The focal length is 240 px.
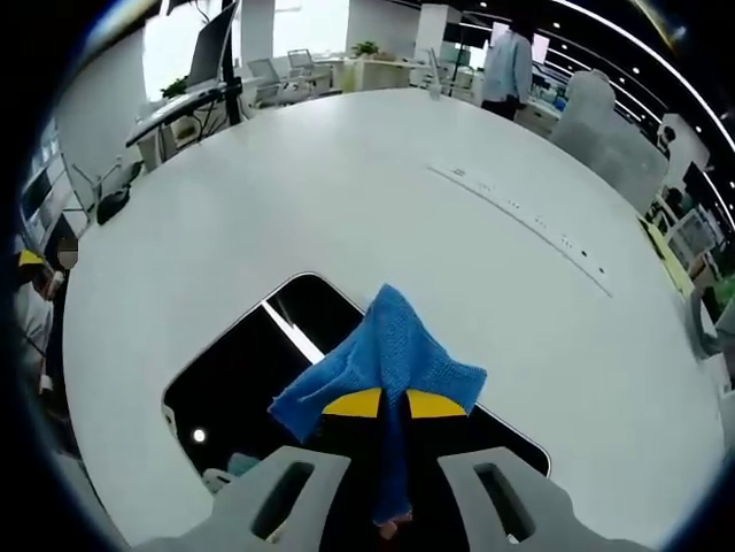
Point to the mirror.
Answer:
[247, 369]

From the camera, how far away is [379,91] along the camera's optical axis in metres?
0.64

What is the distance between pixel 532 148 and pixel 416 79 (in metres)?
4.56

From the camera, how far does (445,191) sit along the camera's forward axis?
10.43 inches

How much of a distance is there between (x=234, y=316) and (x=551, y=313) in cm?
26.3

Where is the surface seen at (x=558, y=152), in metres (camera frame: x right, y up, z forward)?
(0.544, 0.392, 0.512)

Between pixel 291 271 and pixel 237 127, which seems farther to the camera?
pixel 237 127

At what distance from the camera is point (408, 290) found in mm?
180

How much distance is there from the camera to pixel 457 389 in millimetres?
113

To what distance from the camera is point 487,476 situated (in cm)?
4.6

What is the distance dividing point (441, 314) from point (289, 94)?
3.02 metres

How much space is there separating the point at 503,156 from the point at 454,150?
11.1 cm

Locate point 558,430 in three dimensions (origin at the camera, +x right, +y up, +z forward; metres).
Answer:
(0.133, -0.112, 0.117)

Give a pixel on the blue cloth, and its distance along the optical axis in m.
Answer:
(385,351), 0.119 m

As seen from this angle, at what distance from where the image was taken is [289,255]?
0.19 metres

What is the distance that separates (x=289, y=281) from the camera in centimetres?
17.1

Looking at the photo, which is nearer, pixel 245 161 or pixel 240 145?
pixel 245 161

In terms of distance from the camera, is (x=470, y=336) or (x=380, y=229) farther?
(x=380, y=229)

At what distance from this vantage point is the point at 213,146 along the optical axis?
34.2cm
